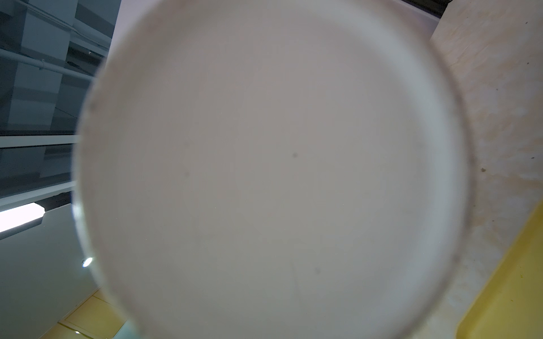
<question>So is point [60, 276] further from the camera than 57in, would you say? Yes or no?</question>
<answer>Yes</answer>
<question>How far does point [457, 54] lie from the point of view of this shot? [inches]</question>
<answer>Its depth is about 16in.</answer>
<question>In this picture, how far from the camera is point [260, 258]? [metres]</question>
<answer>Maybe 0.08m.</answer>
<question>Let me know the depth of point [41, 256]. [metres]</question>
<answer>2.02m or so.</answer>
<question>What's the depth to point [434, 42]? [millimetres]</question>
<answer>496mm.</answer>
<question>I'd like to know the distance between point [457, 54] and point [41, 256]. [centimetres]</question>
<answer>I get 341cm.</answer>
